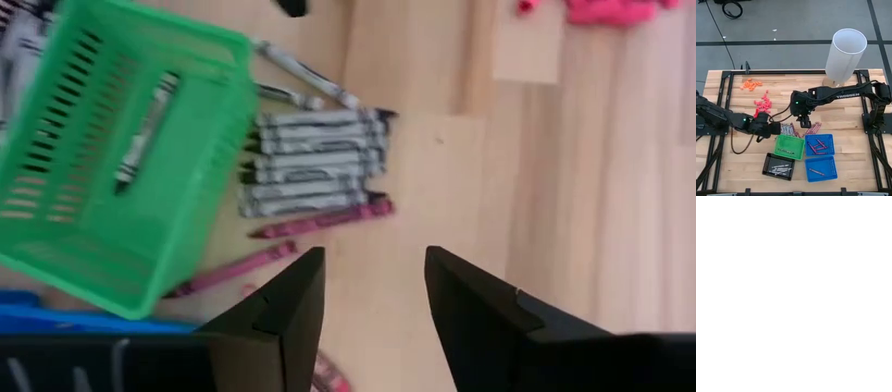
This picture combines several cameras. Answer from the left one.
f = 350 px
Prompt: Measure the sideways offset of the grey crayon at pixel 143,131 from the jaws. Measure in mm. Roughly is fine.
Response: left by 145

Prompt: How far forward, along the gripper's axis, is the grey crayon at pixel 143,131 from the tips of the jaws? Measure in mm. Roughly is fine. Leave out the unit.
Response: 138

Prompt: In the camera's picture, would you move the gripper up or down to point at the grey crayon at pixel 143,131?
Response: up

